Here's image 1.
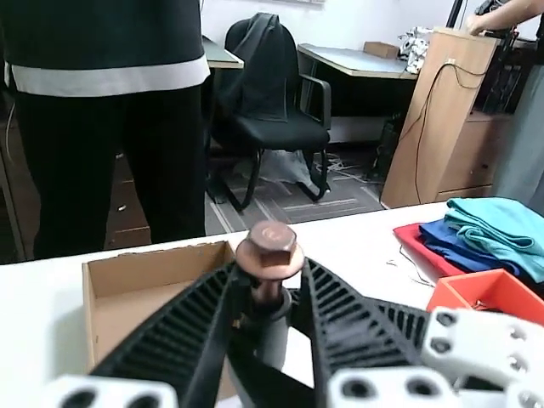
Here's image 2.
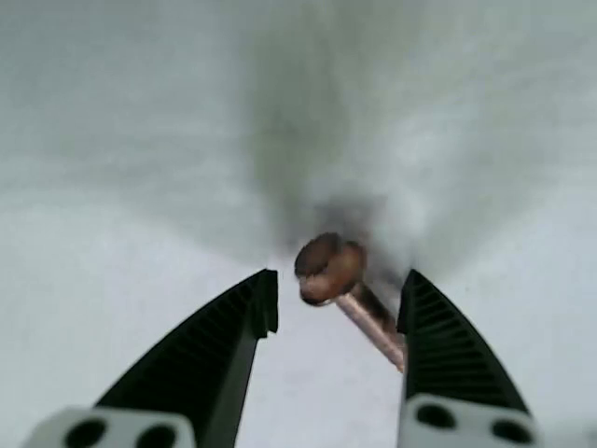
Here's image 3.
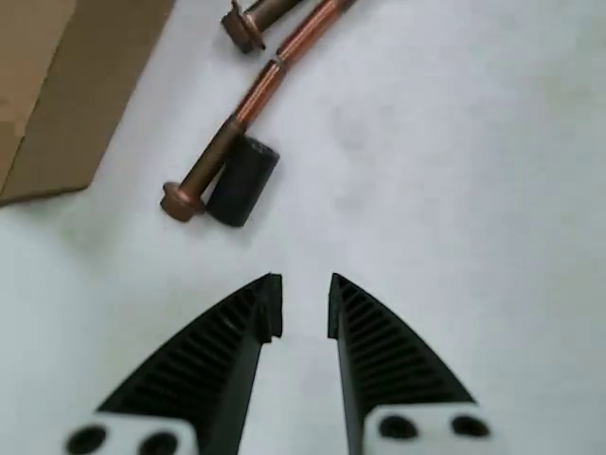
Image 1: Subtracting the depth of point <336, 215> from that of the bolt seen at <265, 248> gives -1.722 metres.
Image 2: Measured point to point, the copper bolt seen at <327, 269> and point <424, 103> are 0.050 metres apart.
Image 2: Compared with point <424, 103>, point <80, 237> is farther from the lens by 0.035 metres.
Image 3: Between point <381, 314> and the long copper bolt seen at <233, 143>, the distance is 0.103 metres.
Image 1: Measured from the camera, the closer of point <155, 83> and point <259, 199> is point <155, 83>.
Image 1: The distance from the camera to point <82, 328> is 0.371 metres.
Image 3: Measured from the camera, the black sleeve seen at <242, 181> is 0.178 metres away.
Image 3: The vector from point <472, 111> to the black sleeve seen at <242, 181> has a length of 0.097 metres.
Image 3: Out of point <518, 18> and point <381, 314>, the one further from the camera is point <518, 18>.
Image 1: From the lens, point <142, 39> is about 0.699 metres away.
